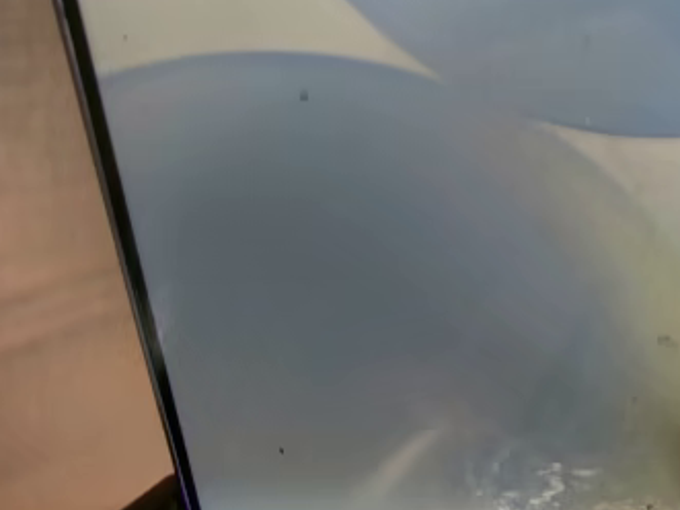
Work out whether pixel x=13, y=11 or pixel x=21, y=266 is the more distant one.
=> Pixel x=21, y=266.
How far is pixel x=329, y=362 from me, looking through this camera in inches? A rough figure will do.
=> 3 inches.
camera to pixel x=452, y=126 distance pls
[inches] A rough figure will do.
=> 3 inches.
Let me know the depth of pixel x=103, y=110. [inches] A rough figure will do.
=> 3 inches.
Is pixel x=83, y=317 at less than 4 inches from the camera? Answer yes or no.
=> No.
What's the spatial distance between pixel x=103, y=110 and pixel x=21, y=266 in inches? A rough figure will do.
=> 6 inches.
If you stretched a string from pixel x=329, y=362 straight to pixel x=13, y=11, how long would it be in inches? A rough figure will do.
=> 4 inches.
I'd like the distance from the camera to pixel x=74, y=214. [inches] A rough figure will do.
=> 8 inches.
